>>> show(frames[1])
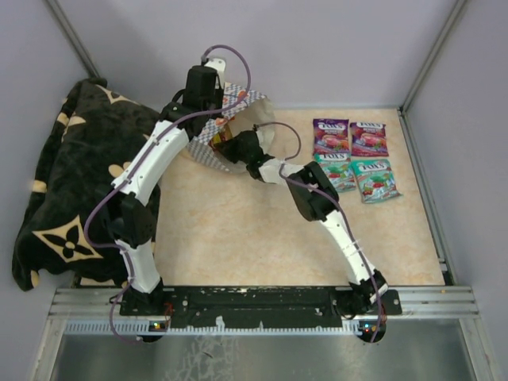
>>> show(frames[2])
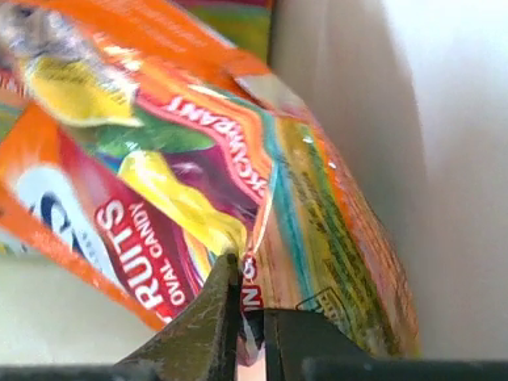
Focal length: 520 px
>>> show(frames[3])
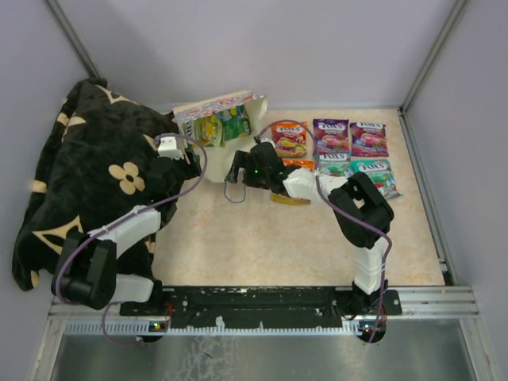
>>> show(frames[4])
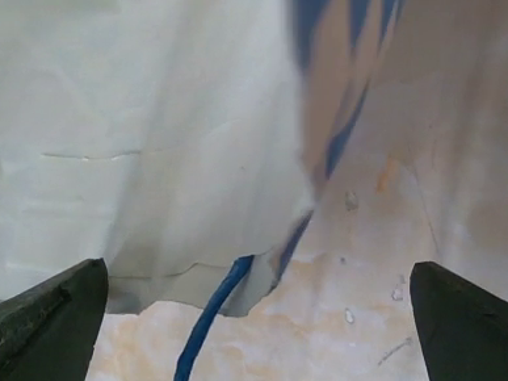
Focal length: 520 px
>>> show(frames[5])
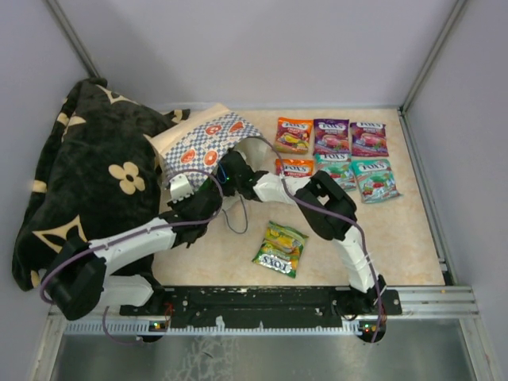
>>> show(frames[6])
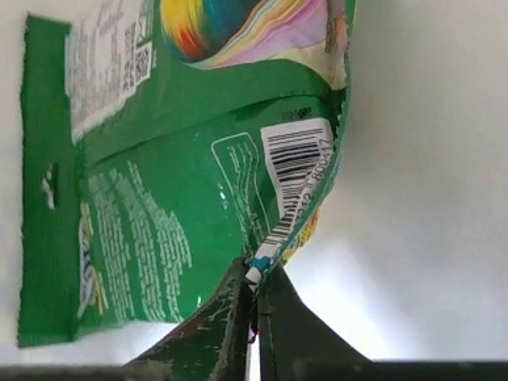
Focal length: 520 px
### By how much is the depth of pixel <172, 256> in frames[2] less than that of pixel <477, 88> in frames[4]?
25 millimetres.

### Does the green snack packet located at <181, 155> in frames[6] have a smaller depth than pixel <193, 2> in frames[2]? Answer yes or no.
No.

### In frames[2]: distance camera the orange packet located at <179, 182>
135 millimetres.

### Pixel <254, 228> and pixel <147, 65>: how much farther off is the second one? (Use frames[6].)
57 millimetres.

